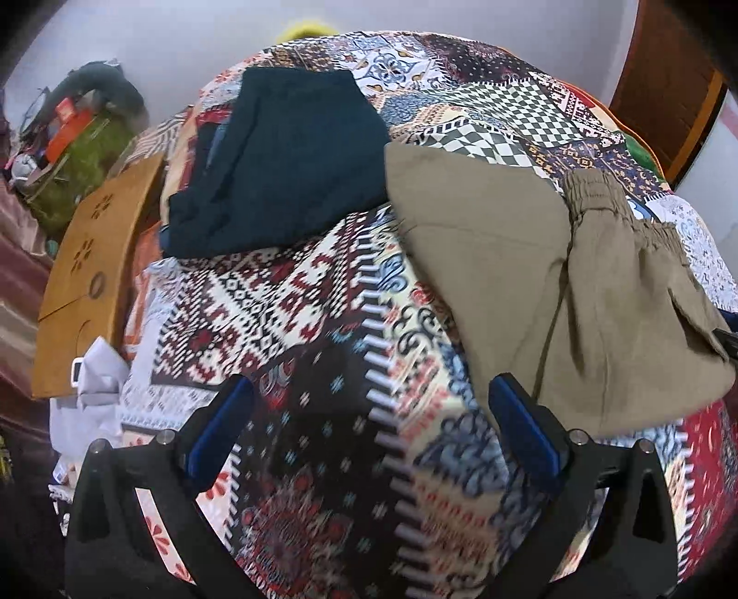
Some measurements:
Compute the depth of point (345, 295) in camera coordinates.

about 6.3in

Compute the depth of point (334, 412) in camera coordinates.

about 4.7in

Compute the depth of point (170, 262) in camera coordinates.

about 9.7in

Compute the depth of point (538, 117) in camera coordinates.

about 13.2in

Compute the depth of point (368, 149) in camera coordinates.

about 10.0in

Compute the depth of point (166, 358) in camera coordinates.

about 7.8in

